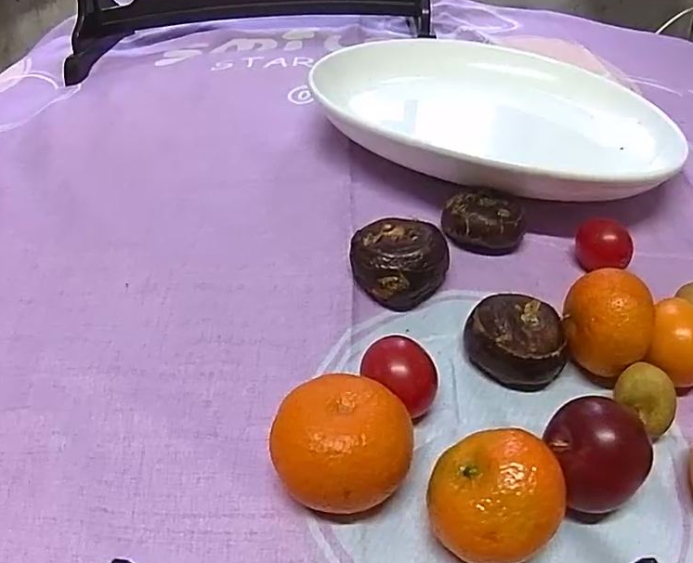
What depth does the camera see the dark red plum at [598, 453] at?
That's 16.2 cm.
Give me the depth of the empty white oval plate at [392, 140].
Around 28.9 cm.
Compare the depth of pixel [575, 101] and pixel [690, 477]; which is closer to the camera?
The nearer one is pixel [690, 477].
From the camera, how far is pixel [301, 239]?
Looks like 28.9 cm.
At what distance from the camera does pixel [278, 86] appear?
43.8 cm from the camera.
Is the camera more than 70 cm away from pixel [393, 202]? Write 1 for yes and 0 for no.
0
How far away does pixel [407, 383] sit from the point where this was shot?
19.6 cm, roughly.
